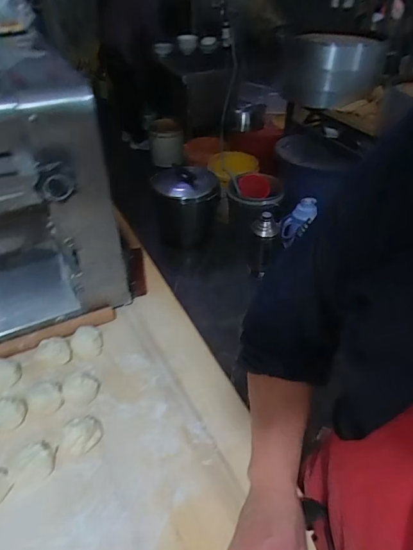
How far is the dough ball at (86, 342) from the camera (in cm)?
66.4
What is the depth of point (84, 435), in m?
0.524
